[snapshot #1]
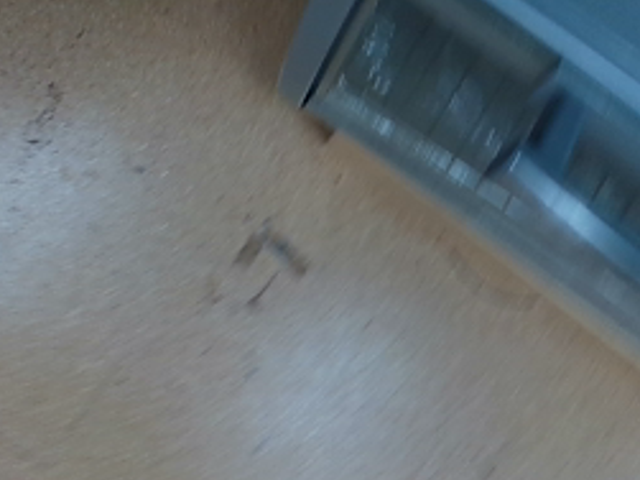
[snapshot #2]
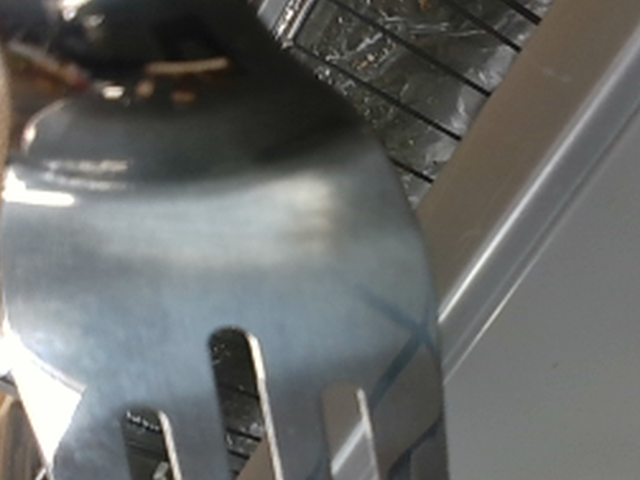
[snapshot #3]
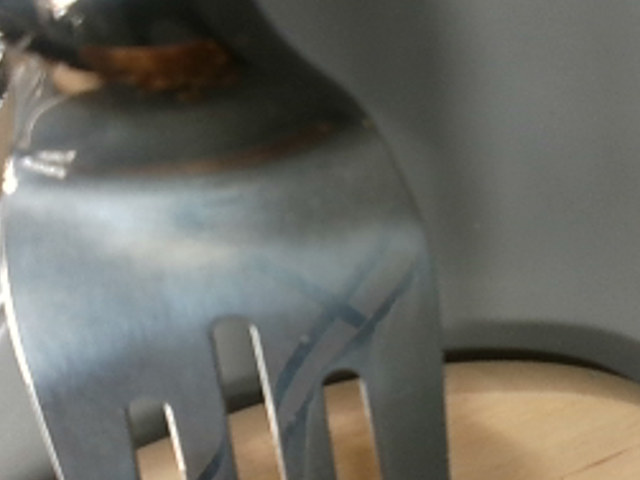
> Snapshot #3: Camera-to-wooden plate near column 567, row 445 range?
approx. 143mm
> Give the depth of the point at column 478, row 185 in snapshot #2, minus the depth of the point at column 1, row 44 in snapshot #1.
-331mm
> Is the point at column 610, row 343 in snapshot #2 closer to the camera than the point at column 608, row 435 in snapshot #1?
yes
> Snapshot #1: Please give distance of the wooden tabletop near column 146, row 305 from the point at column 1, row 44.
approx. 187mm
